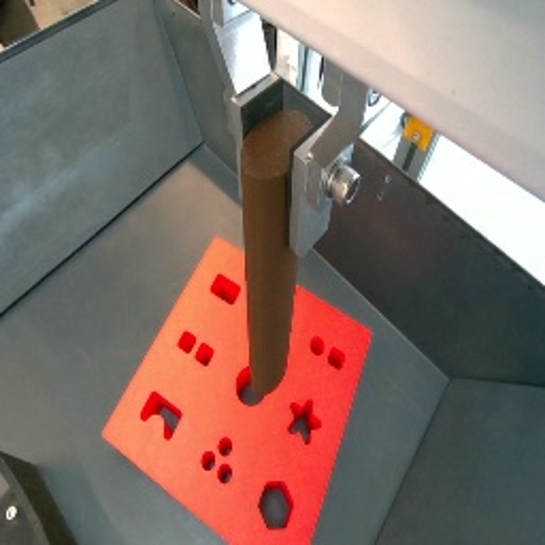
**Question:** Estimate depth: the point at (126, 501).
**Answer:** 37.2 cm.

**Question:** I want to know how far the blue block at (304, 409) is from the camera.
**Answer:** I can't tell, because I don't see any blue block.

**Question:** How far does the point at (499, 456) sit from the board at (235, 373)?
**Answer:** 28.9 cm.

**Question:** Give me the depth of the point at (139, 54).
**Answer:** 53.6 cm.

